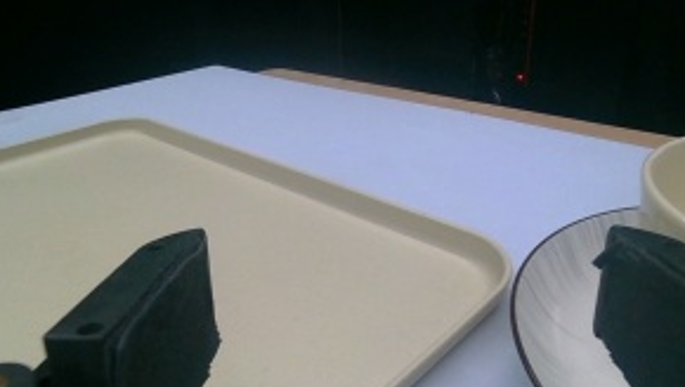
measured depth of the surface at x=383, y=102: 51.0 cm.
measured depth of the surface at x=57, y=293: 23.9 cm.
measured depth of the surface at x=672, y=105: 161.8 cm.
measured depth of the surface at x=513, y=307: 16.1 cm.
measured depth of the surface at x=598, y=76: 175.6 cm.
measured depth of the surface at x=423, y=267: 23.9 cm.
